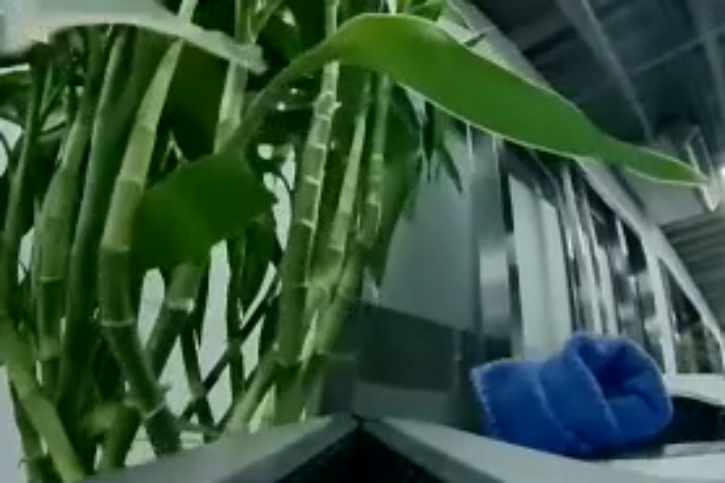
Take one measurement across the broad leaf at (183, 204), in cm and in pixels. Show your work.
Real span ≈ 3.9 cm
Edges: (166, 178), (213, 247)
Span in pixels = √((213 - 166)² + (247 - 178)²) = 83 px
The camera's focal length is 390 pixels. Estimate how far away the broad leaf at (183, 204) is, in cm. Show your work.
Depth = focal length · real span / span in pixels = 390 · 3.9 / 83 = 18.3 cm
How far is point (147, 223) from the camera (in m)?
0.18
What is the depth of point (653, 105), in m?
2.36
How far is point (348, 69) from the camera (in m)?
0.33
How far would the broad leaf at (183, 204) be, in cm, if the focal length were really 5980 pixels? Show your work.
Depth = focal length · real span / span in pixels = 5980 · 3.9 / 83 = 281.0 cm
